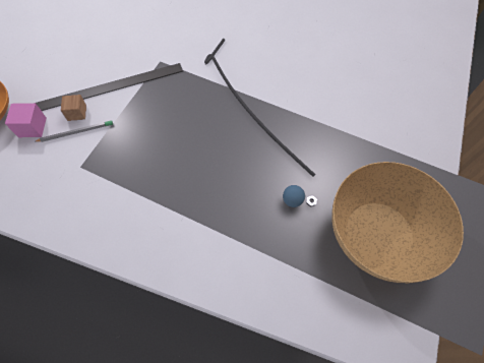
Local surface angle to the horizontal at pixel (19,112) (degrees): 0
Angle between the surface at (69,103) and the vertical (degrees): 90
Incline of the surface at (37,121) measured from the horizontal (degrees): 90
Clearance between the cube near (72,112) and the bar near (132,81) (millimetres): 7
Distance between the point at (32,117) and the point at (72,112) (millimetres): 58
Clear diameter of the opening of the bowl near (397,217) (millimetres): 156
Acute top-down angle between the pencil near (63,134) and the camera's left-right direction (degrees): 18
